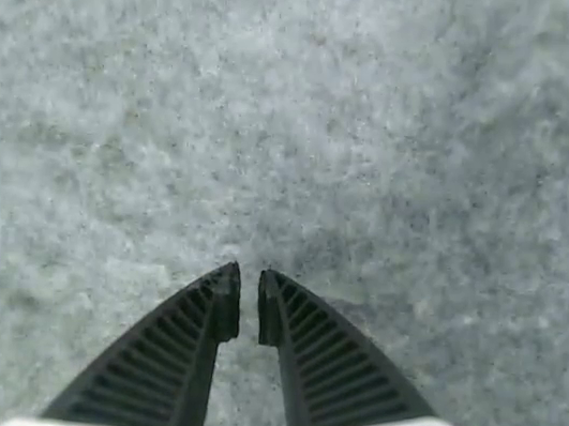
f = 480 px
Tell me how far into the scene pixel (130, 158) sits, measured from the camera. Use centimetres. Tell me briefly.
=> It's roughly 14.3 cm from the lens.
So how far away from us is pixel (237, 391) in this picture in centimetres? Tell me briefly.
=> I'd estimate 13.7 cm.
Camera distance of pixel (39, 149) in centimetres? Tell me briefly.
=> It's 14.4 cm away.
